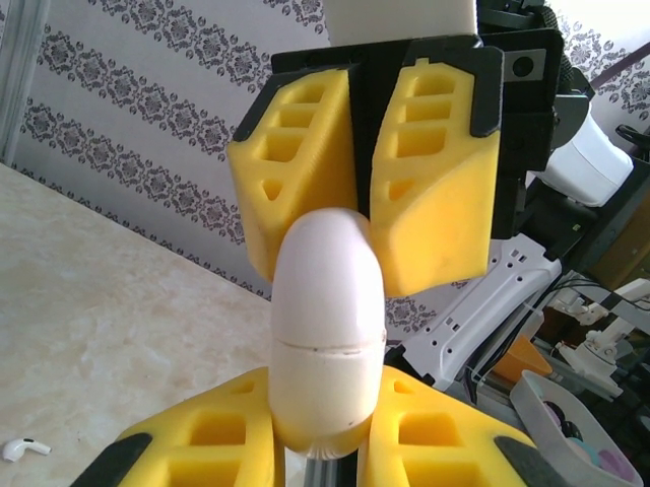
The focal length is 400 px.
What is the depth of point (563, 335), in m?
1.265
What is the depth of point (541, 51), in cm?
12.4
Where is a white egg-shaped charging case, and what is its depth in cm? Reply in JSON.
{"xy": [325, 325], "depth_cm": 6.4}
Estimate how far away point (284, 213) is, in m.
0.084
